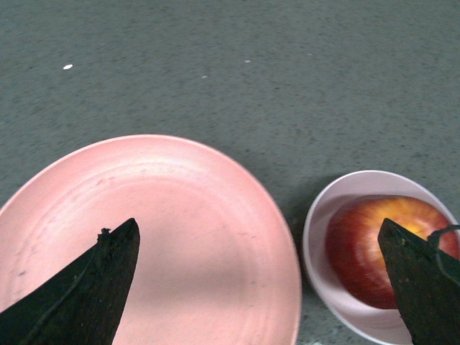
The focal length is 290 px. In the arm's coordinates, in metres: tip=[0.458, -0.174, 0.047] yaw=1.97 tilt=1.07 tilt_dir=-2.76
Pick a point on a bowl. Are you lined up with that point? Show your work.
Bowl: at (320, 215)
Spot straight below the gripper: (231, 292)
Offset right in the picture ≈ 0.067 m
Offset up in the picture ≈ 0.054 m
Picture right, in the arm's axes = (cos(yaw), sin(yaw)) = (cos(1.97), sin(1.97)) = (-0.389, 0.921)
Picture up, in the arm's axes = (-sin(yaw), cos(yaw)) = (-0.921, -0.389)
Move = offset right × picture right + offset up × picture up = 0.067 × (-0.389, 0.921) + 0.054 × (-0.921, -0.389) = (-0.076, 0.041) m
New position = tip + move = (0.458, -0.174) + (-0.076, 0.041) = (0.382, -0.133) m
Length of the move = √((-0.076)² + 0.041²) = 0.086 m
Lined up (within 0.02 m)? 0.086 ≥ 0.02, so no
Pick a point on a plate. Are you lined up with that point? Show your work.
Plate: at (180, 230)
Spot straight below the gripper: (231, 292)
Offset right in the picture ≈ -0.042 m
Offset up in the picture ≈ 0.045 m
Picture right, in the arm's axes = (cos(yaw), sin(yaw)) = (cos(1.97), sin(1.97)) = (-0.389, 0.921)
Picture up, in the arm's axes = (-sin(yaw), cos(yaw)) = (-0.921, -0.389)
Move = offset right × picture right + offset up × picture up = -0.042 × (-0.389, 0.921) + 0.045 × (-0.921, -0.389) = (-0.025, -0.056) m
New position = tip + move = (0.458, -0.174) + (-0.025, -0.056) = (0.433, -0.230) m
Length of the move = √((-0.025)² + (-0.056)²) = 0.061 m
Lined up (within 0.02 m)? 0.061 ≥ 0.02, so no
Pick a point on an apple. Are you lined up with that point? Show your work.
Apple: at (360, 248)
Spot straight below the gripper: (231, 292)
Offset right in the picture ≈ 0.077 m
Offset up in the picture ≈ 0.018 m
Picture right, in the arm's axes = (cos(yaw), sin(yaw)) = (cos(1.97), sin(1.97)) = (-0.389, 0.921)
Picture up, in the arm's axes = (-sin(yaw), cos(yaw)) = (-0.921, -0.389)
Move = offset right × picture right + offset up × picture up = 0.077 × (-0.389, 0.921) + 0.018 × (-0.921, -0.389) = (-0.047, 0.064) m
New position = tip + move = (0.458, -0.174) + (-0.047, 0.064) = (0.411, -0.110) m
Length of the move = √((-0.047)² + 0.064²) = 0.079 m
Lined up (within 0.02 m)? 0.079 ≥ 0.02, so no
